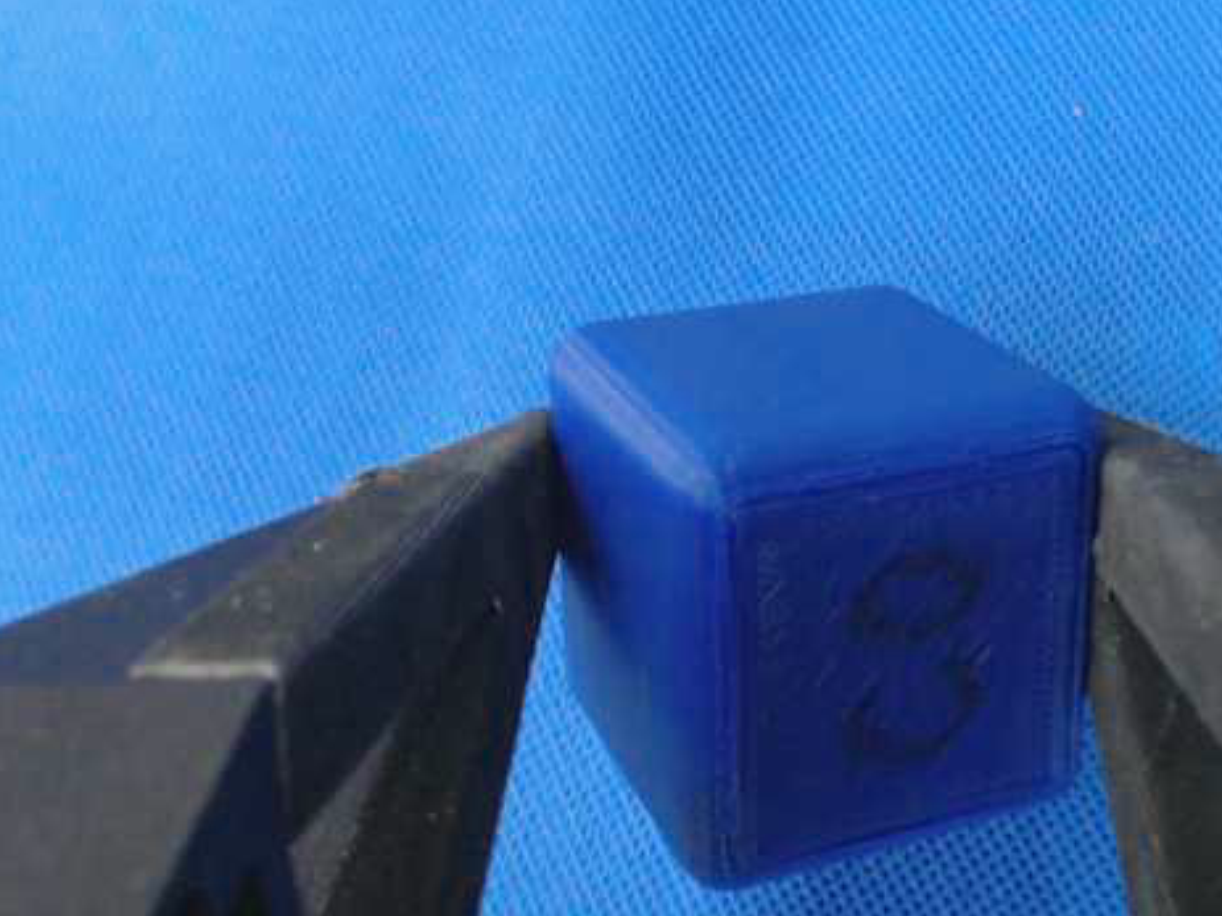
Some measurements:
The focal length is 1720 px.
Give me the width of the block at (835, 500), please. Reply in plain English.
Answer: About 4.6 cm.
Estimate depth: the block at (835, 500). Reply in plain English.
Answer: Around 12.4 cm.
